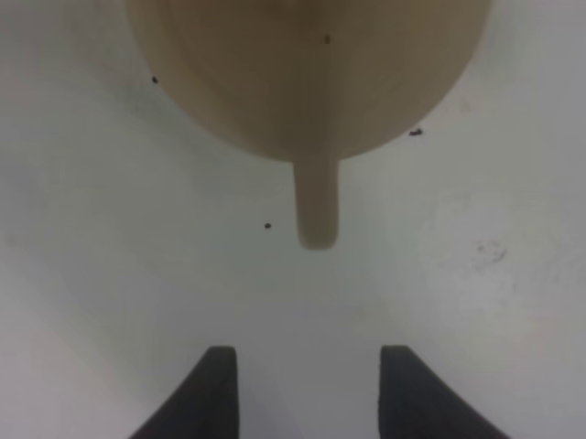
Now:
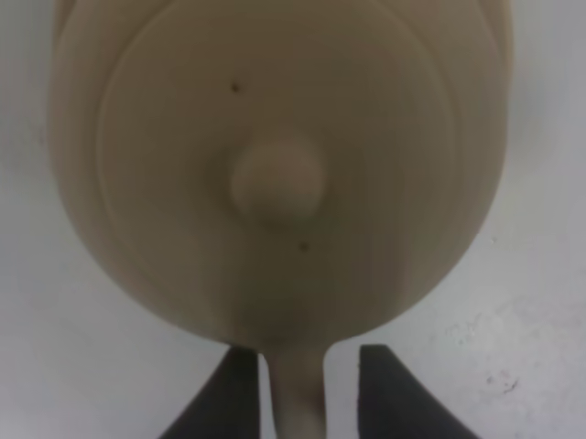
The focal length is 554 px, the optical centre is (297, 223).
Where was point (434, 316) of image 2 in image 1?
[435, 185]
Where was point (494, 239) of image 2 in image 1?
[493, 112]
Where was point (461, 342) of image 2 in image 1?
[457, 211]
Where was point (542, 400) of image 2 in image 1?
[527, 270]
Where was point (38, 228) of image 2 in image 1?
[93, 87]
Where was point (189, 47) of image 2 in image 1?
out of view
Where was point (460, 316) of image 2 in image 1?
[458, 186]
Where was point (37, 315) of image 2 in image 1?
[88, 171]
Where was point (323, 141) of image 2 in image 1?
out of view
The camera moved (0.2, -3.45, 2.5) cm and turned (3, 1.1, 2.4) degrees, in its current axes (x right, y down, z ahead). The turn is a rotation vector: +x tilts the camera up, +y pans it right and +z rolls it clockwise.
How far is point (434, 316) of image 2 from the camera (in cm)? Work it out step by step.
Match in image 1: (435, 185)
Lens distortion: small
Without the rotation = (435, 185) rotated by (-3, -1.1, -2.4) degrees = (422, 209)
Disparity in y = 209 − 316 = -107 px
Pixels from centre = 209 − 223 = -14 px
Depth = (focal length × move down − pixels from centre × move ahead) ÷ disparity = (554 × (-3.45) − (-14) × 2.5) ÷ (-107) = (-1911.3 − (-35)) ÷ (-107) = -1876.3 ÷ (-107) = 17.5 cm
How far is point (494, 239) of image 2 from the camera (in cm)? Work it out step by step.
Match in image 1: (493, 112)
Lens distortion: small
Without the rotation = (493, 112) rotated by (-3, -1.1, -2.4) degrees = (475, 135)
Disparity in y = 135 − 239 = -104 px
Pixels from centre = 135 − 223 = -88 px
Depth = (focal length × move down − pixels from centre × move ahead) ÷ disparity = (554 × (-3.45) − (-88) × 2.5) ÷ (-104) = (-1911.3 − (-220)) ÷ (-104) = -1691.3 ÷ (-104) = 16.3 cm
